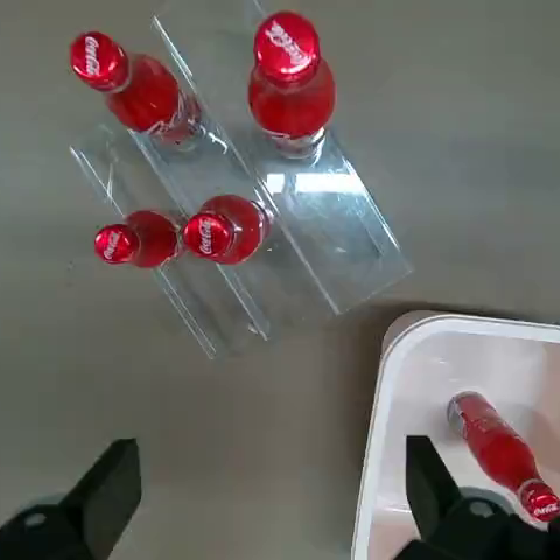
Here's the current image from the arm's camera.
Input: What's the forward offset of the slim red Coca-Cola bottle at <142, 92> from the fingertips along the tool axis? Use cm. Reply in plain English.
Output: Depth-wise, along the approach, the slim red Coca-Cola bottle at <142, 92> lies in front of the fingers by 15.5cm.
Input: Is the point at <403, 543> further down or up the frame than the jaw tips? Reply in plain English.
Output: The point at <403, 543> is further down in the frame.
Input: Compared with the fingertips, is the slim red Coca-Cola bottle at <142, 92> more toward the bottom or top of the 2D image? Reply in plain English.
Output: The slim red Coca-Cola bottle at <142, 92> is closer to the top edge than the fingertips.
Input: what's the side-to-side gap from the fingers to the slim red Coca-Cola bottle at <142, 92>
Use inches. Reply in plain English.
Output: The off-center distance of the slim red Coca-Cola bottle at <142, 92> from the gripper centerline is 3.7in to the left.
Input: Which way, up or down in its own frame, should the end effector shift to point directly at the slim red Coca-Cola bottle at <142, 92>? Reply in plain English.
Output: For pointing at the slim red Coca-Cola bottle at <142, 92>, the required vertical shift in the gripper frame is up.
